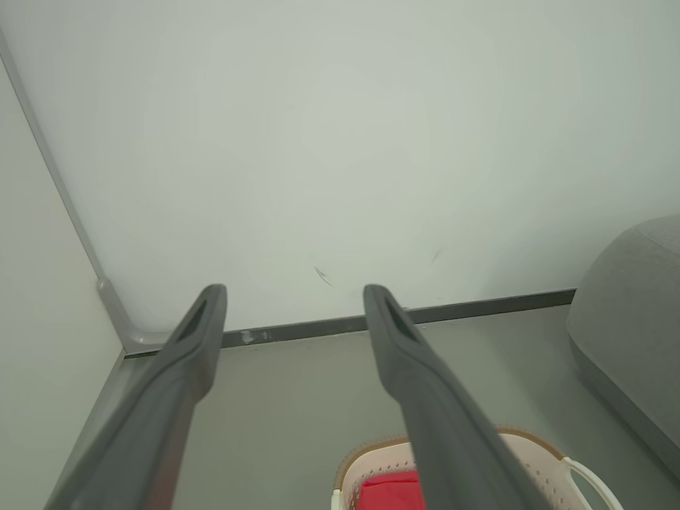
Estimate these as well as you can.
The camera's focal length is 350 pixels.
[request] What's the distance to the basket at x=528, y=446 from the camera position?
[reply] ~46.8 cm
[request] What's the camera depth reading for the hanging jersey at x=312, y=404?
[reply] I can't find the hanging jersey in this picture.
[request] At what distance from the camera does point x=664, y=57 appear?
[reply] ~70.9 cm
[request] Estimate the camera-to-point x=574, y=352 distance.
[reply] ~69.9 cm
